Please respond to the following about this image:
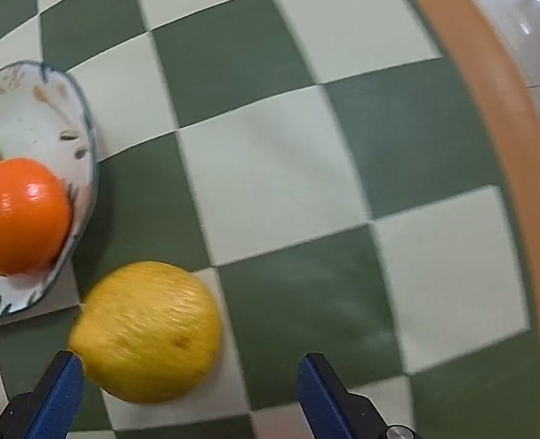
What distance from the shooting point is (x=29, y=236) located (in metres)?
0.15

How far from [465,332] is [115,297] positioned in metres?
0.16

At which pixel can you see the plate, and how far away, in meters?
[44, 99], 0.191 meters

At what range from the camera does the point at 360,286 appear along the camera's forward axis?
6.94 inches

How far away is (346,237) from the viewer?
0.591 ft

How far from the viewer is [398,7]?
195mm

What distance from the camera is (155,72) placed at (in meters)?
0.20

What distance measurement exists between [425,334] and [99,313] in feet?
0.48

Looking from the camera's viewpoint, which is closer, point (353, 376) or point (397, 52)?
point (353, 376)

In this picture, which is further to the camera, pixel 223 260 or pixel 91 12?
pixel 91 12

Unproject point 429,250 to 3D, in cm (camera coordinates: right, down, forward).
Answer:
(7.9, 1.3, 17.5)

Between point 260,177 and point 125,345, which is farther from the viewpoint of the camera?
point 260,177

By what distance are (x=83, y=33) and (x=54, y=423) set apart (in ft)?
0.78

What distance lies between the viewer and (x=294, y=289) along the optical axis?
7.04 inches

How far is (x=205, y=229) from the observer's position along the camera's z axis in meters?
0.19

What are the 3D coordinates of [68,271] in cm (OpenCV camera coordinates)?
(-11.2, 2.8, 19.1)

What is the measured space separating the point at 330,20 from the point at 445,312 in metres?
0.17

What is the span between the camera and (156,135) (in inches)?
7.76
